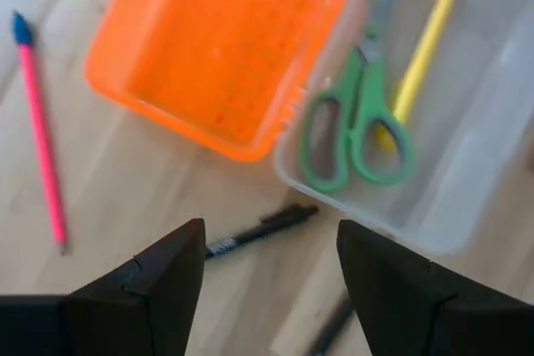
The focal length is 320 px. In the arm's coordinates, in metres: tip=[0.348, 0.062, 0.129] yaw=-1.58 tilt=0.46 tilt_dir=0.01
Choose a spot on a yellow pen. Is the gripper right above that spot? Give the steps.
Yellow pen: at (408, 88)
Spot straight below the gripper: (264, 226)
Gap right in the picture ≈ 0.101 m
Gap up in the picture ≈ 0.096 m
Picture right, in the arm's axes = (cos(yaw), sin(yaw)) = (cos(-1.58), sin(-1.58)) = (-0.009, -1.000)
Picture up, in the arm's axes = (-sin(yaw), cos(yaw)) = (1.000, -0.009)
Move = gap right × picture right + gap up × picture up = 0.101 × (-0.009, -1.000) + 0.096 × (1.000, -0.009) = (0.095, -0.102) m
Target = tip + move = (0.348, 0.062) + (0.095, -0.102) = (0.443, -0.040) m
Length of the move = √(0.095² + (-0.102)²) = 0.139 m
Lined up (within 0.02 m)? 0.139 ≥ 0.02, so no
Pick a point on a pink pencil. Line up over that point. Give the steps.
Pink pencil: at (22, 31)
Spot straight below the gripper: (264, 226)
Gap right in the picture ≈ -0.179 m
Gap up in the picture ≈ 0.144 m
Picture right, in the arm's axes = (cos(yaw), sin(yaw)) = (cos(-1.58), sin(-1.58)) = (-0.009, -1.000)
Picture up, in the arm's axes = (-sin(yaw), cos(yaw)) = (1.000, -0.009)
Move = gap right × picture right + gap up × picture up = -0.179 × (-0.009, -1.000) + 0.144 × (1.000, -0.009) = (0.146, 0.178) m
Target = tip + move = (0.348, 0.062) + (0.146, 0.178) = (0.494, 0.240) m
Length of the move = √(0.146² + 0.178²) = 0.230 m
Already lined up (within 0.02 m)? 0.230 ≥ 0.02, so no
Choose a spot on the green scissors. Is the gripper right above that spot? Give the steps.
Green scissors: at (356, 93)
Spot straight below the gripper: (264, 226)
Gap right in the picture ≈ 0.064 m
Gap up in the picture ≈ 0.092 m
Picture right, in the arm's axes = (cos(yaw), sin(yaw)) = (cos(-1.58), sin(-1.58)) = (-0.009, -1.000)
Picture up, in the arm's axes = (-sin(yaw), cos(yaw)) = (1.000, -0.009)
Move = gap right × picture right + gap up × picture up = 0.064 × (-0.009, -1.000) + 0.092 × (1.000, -0.009) = (0.091, -0.065) m
Target = tip + move = (0.348, 0.062) + (0.091, -0.065) = (0.439, -0.003) m
Length of the move = √(0.091² + (-0.065)²) = 0.112 m
Lined up (within 0.02 m)? 0.112 ≥ 0.02, so no
